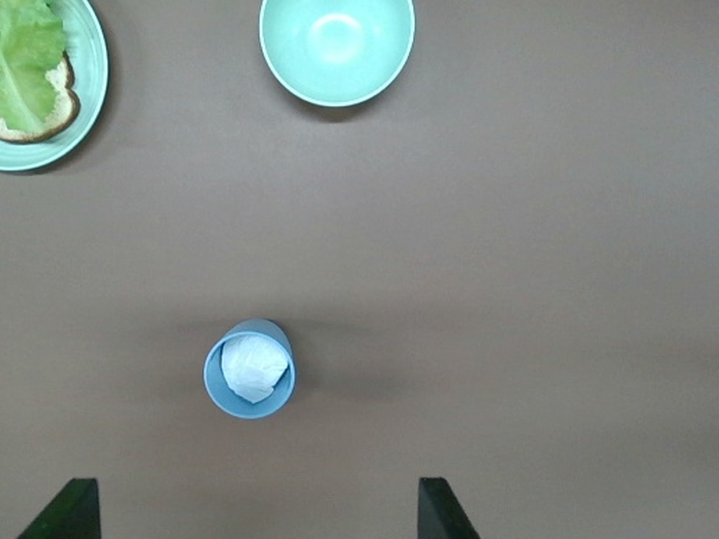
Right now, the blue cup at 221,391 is 35.5 cm from the gripper tips.
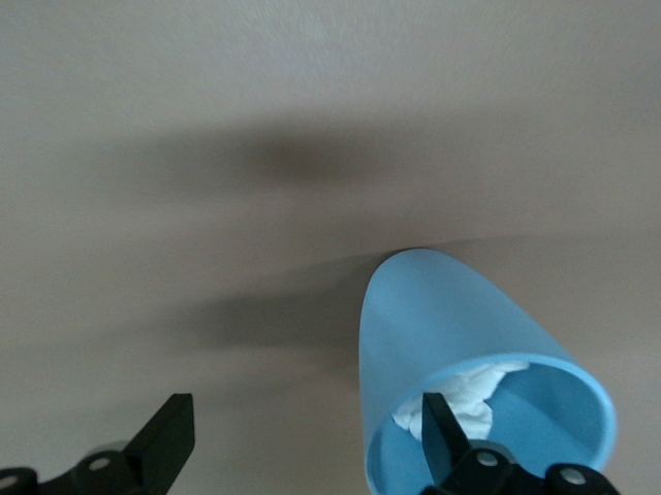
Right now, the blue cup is 6.4 cm from the gripper tips.
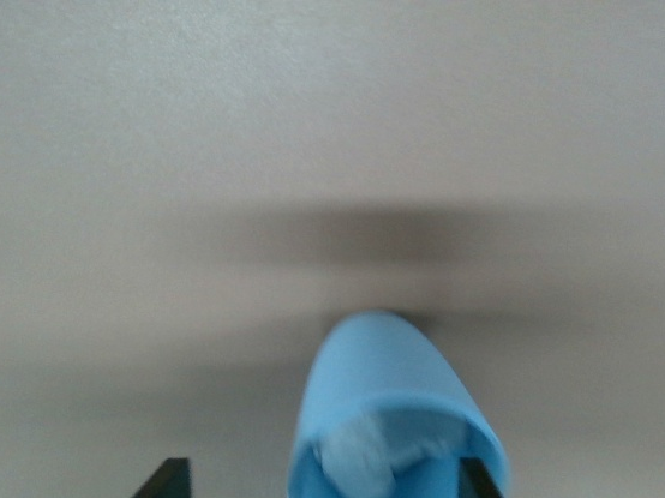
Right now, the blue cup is 3.9 cm from the gripper tips.
